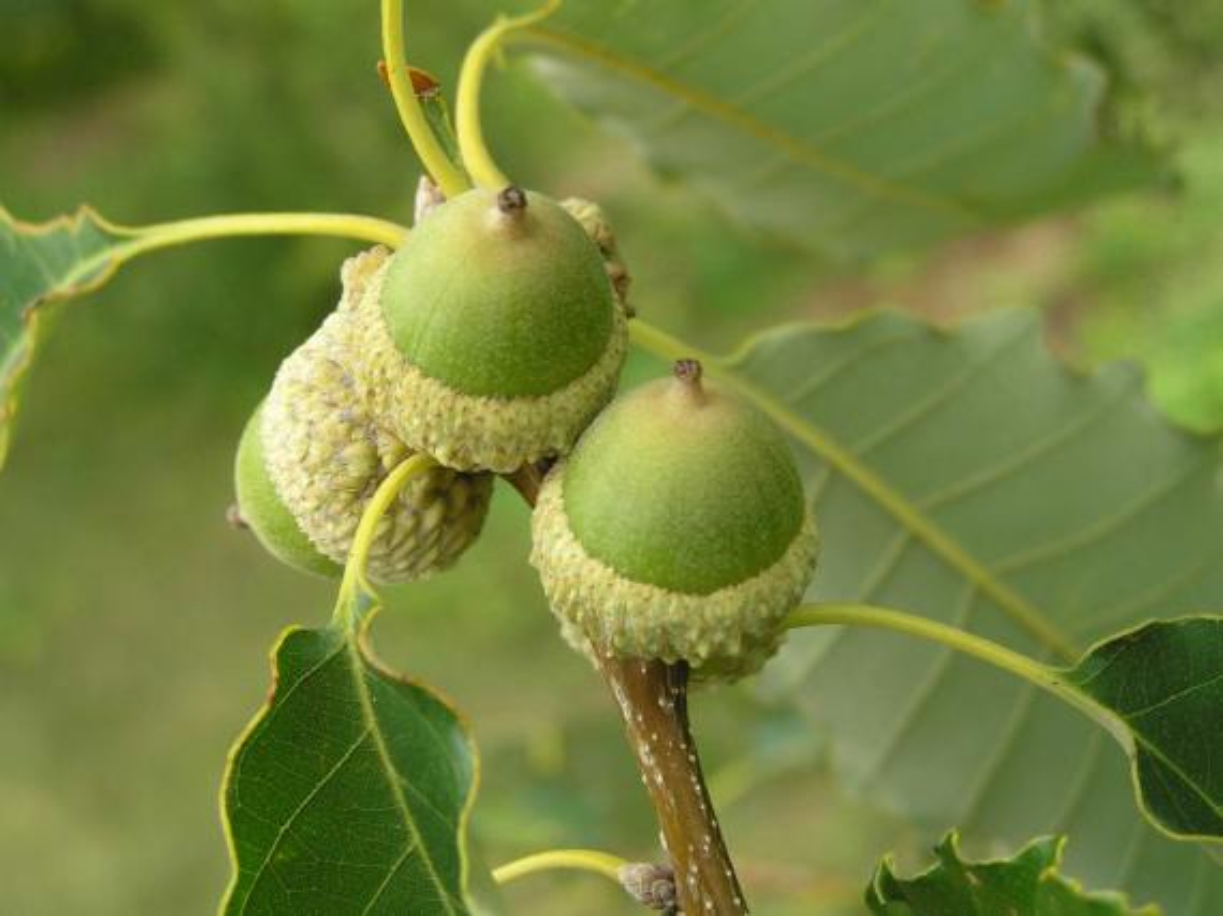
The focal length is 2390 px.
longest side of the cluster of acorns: 4.0 cm
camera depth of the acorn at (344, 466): 19.5 cm
